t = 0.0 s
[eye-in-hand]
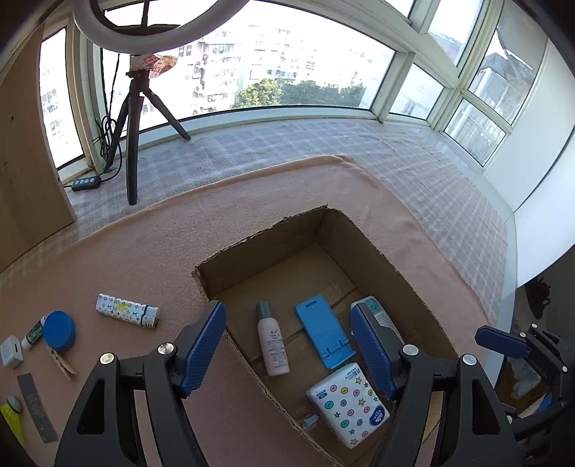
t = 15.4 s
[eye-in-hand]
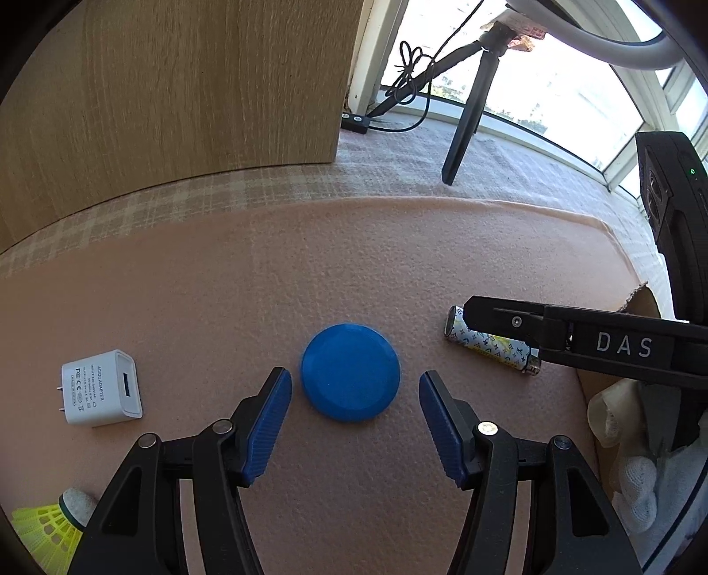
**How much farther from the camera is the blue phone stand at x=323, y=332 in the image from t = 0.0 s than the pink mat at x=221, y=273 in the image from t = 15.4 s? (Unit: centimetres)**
6.7 centimeters

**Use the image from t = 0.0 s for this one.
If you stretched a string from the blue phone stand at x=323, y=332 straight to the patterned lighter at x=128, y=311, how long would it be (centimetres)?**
approximately 21.0 centimeters

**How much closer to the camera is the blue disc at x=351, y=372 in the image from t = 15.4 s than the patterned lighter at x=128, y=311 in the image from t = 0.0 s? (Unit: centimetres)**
5.2 centimeters

